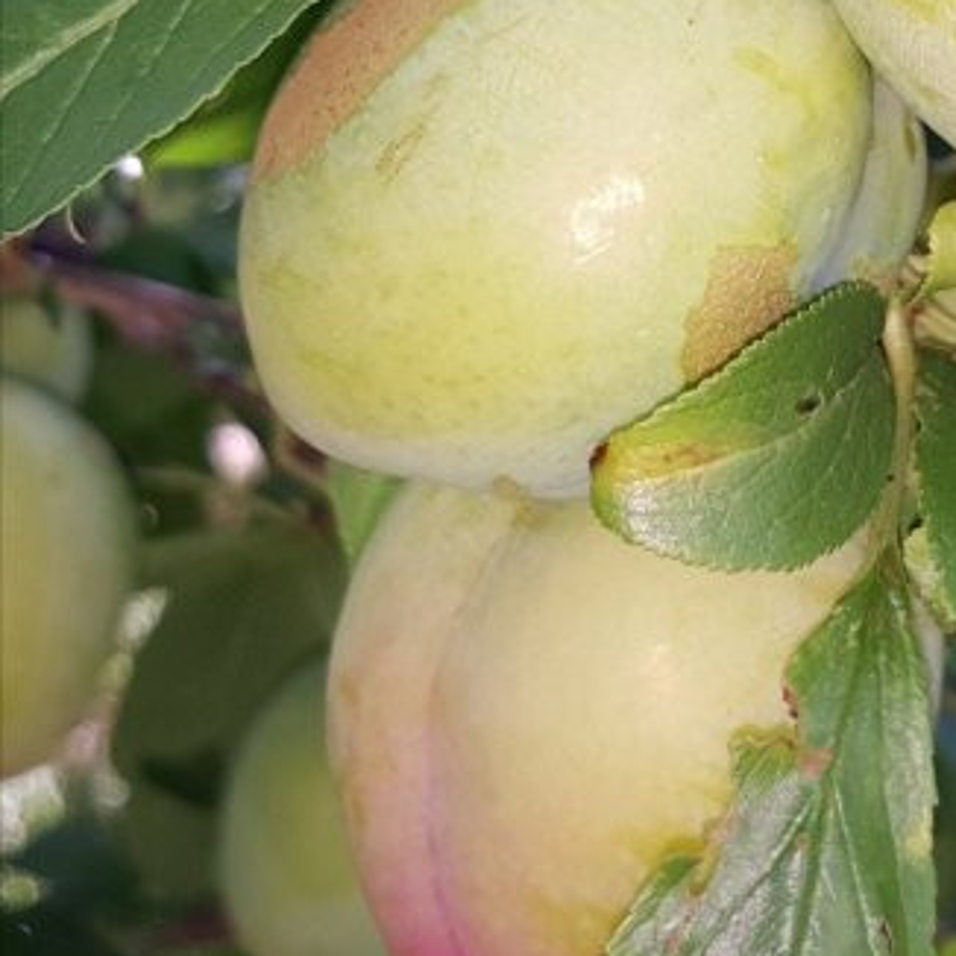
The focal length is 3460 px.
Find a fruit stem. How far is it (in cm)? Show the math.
Location: (901, 414)
Endpoints: (895, 300), (898, 538)
Size in the image = sqrt((898 - 895)**2 + (538 - 300)**2) = 238 px
Physical size ~ 1.7 cm
Distance from the camera = focal length * physical size / size in the image = 3460 * 1.7 / 238 = 24.7 cm
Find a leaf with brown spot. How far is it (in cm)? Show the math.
Location: (763, 447)
Endpoints: (634, 541), (881, 356)
Size in the image = sqrt((881 - 634)**2 + (541 - 356)**2) = 309 px
Physical size ~ 2.0 cm
Distance from the camera = focal length * physical size / size in the image = 3460 * 2.0 / 309 = 22.4 cm
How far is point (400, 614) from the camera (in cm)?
25.8
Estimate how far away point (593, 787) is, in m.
0.243
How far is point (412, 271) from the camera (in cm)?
22.7
